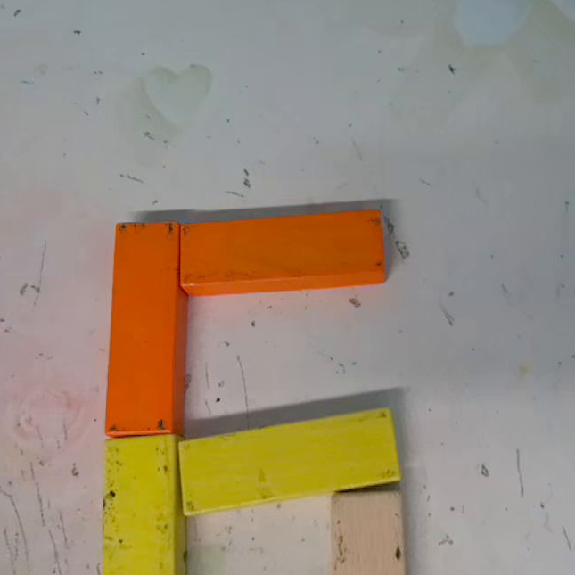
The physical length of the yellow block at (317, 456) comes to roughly 8.9 centimeters.
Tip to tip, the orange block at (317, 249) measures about 9.1 centimeters.
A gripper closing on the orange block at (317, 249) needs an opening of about 3.1 centimeters.
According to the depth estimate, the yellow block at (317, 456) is 24.9 centimeters from the camera.
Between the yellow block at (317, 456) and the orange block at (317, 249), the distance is 8.6 centimeters.
